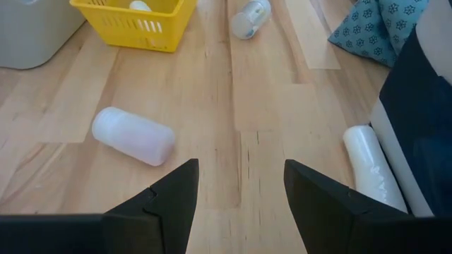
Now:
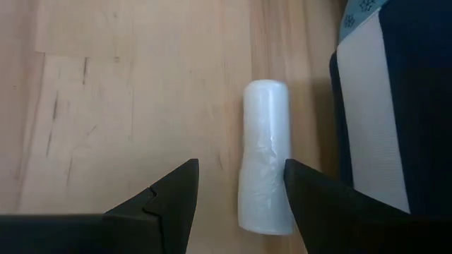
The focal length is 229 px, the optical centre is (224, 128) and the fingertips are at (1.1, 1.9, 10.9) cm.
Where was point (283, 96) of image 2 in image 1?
[371, 134]
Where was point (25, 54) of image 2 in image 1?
[232, 132]
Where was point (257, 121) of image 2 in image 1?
[358, 151]
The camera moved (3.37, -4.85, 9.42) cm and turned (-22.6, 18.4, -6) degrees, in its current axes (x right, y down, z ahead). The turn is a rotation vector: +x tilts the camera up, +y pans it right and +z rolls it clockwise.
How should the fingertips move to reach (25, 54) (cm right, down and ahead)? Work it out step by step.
In image 1: (232, 132)
Lens distortion: small
With the camera's turn undone = (232, 132) rotated by (22.6, -18.4, 6) degrees = (158, 31)
Shift in x = 158 − 25 = 133 px
Pixels from centre = 158 − 224 = -66 px
Depth = (focal length × move right − pixels from centre × move ahead) ÷ shift = (229 × 3.37 − (-66) × 9.42) ÷ 133 = (771.73 − (-621.72)) ÷ 133 = 1393.45 ÷ 133 = 10.5 cm
Right of the camera ≈ -9.3 cm
Down from the camera ≈ -3.4 cm
Offset = (right, down, depth) − fingertips = (-9.3, -3.4, 10.5) − (1.1, 1.9, 10.9) = (-10.4, -5.3, -0.4) cm
Between the fingers? no
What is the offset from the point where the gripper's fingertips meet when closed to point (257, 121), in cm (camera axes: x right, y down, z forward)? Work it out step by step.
In image 1: (358, 151)
Lens distortion: small
With the camera's turn undone = (358, 151) rotated by (22.6, -18.4, 6) degrees = (276, 70)
Shift in y = 70 − 121 = -51 px
Pixels from centre = 70 − 128 = -58 px
Depth = (focal length × move down − pixels from centre × move ahead) ÷ shift = (229 × (-4.85) − (-58) × 9.42) ÷ (-51) = (-1110.65 − (-546.36)) ÷ (-51) = -564.29 ÷ (-51) = 11.1 cm
Right of the camera = (x − centre x) × depth ÷ focal length = (257 − 224) × 11.1 ÷ 229 = 1.6 cm
Down from the camera = (y − centre y) × depth ÷ focal length = (121 − 128) × 11.1 ÷ 229 = -0.3 cm
Offset = (right, down, depth) − fingertips = (1.6, -0.3, 11.1) − (1.1, 1.9, 10.9) = (0.5, -2.2, 0.2) cm
Between the fingers? no
